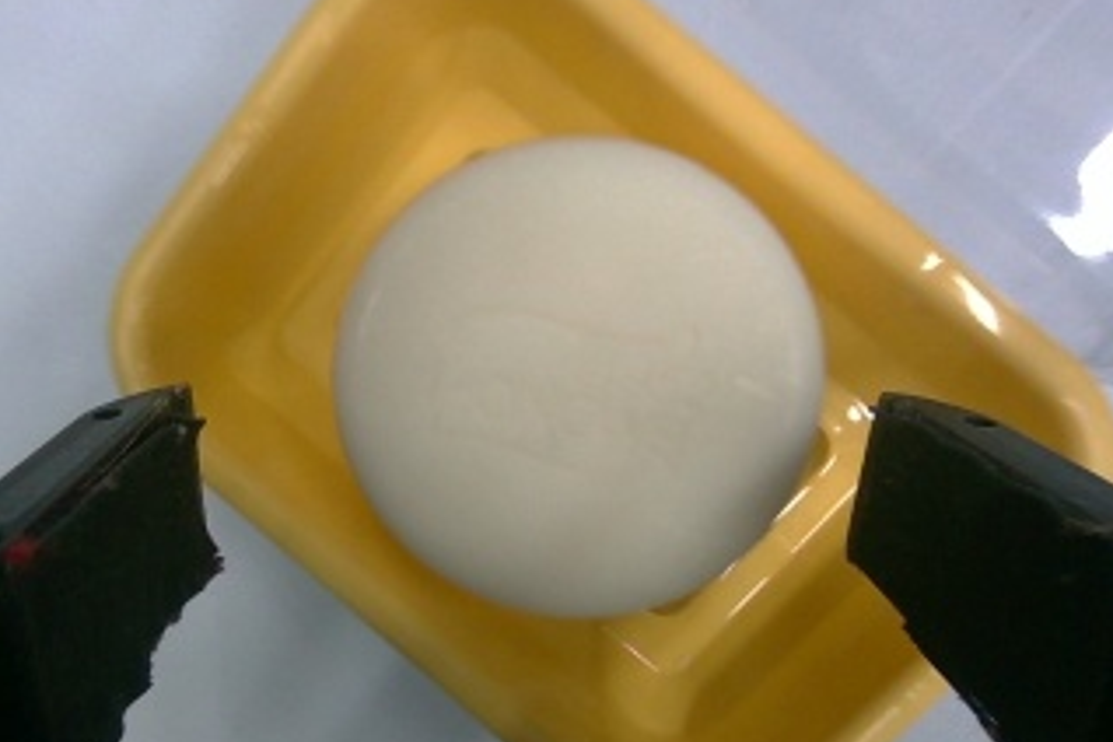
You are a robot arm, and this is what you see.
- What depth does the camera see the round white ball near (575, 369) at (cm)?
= 9.6
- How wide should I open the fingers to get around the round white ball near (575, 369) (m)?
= 0.063
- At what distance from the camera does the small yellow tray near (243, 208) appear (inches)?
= 4.7
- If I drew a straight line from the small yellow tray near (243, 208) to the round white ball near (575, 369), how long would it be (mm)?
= 59
